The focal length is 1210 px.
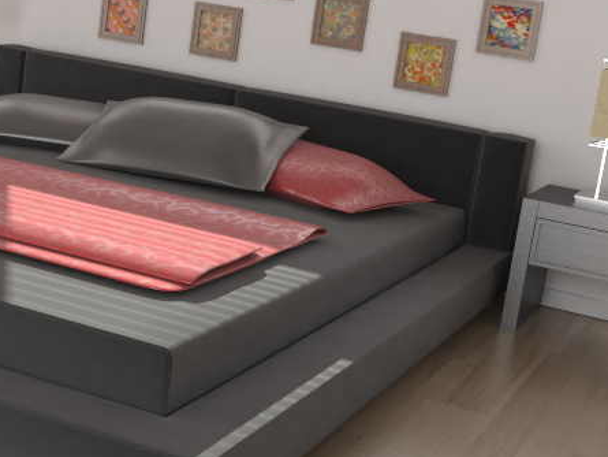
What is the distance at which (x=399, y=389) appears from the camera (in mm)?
3136

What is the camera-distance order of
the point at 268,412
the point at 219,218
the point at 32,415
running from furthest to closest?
1. the point at 219,218
2. the point at 268,412
3. the point at 32,415

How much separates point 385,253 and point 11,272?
115 centimetres

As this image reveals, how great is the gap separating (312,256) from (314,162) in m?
0.78

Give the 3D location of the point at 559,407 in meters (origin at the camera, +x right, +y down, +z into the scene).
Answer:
(0.66, 0.46, 3.19)

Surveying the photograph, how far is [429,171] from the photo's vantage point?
415 centimetres

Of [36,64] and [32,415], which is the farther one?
[36,64]

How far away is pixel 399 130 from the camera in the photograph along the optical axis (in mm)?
4169

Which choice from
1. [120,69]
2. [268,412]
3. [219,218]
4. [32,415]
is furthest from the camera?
[120,69]

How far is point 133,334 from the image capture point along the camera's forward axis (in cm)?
224

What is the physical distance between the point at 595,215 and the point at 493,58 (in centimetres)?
77

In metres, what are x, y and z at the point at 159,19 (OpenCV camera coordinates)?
(-0.56, -0.81, 4.67)

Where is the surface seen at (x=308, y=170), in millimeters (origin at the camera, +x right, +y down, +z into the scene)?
(12, -181, 3767)

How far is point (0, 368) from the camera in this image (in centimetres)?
231

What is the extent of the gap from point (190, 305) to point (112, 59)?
2485mm

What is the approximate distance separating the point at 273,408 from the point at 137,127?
1746 mm

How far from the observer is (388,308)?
3.17 metres

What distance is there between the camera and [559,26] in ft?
13.5

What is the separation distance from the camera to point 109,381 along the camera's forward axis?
2.24 meters

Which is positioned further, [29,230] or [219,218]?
[219,218]

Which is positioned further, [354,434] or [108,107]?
[108,107]

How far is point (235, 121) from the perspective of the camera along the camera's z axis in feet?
12.7

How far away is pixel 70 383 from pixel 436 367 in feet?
4.45
